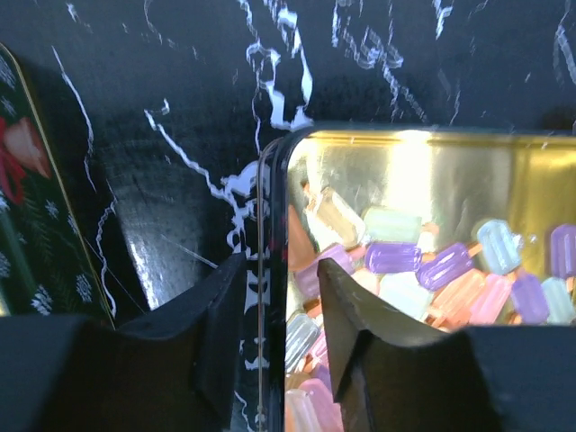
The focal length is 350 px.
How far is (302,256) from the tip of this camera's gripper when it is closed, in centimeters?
0.9

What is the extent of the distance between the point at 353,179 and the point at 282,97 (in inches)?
1.82

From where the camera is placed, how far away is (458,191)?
163 mm

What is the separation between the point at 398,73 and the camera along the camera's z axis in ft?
0.511

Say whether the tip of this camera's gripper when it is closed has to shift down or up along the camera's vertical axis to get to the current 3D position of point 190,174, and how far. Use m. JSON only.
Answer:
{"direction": "up", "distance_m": 0.038}

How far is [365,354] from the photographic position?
75 millimetres

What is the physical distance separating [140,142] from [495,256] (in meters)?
0.171

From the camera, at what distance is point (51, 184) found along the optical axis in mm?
129

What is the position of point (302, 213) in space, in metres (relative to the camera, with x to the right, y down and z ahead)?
(0.006, -0.002, 0.150)

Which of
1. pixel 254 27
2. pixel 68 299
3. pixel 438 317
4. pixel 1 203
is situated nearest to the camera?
pixel 1 203

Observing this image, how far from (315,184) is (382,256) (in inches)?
1.77

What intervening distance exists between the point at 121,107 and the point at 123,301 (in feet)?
0.267

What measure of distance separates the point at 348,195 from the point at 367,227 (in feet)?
0.055

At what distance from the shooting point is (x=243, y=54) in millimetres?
143

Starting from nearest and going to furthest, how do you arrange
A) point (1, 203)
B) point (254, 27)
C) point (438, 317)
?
point (1, 203)
point (254, 27)
point (438, 317)

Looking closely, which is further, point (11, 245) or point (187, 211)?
point (187, 211)

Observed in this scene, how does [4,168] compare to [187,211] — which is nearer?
[4,168]

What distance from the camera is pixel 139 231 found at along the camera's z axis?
147 millimetres

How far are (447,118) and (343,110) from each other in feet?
0.168

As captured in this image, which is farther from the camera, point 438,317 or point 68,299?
point 438,317

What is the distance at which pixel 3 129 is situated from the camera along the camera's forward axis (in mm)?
108

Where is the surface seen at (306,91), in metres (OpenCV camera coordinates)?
(0.007, -0.055, 0.150)

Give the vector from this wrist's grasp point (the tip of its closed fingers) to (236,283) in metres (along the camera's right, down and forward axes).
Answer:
(-0.019, 0.006, -0.012)

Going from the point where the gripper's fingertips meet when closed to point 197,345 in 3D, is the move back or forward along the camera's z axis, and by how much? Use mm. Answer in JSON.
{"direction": "back", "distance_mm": 63}

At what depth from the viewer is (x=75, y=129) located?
0.136 m

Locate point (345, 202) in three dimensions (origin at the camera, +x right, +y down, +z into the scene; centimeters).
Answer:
(2.4, -0.8, 15.3)

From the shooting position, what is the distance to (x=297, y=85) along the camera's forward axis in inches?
5.86
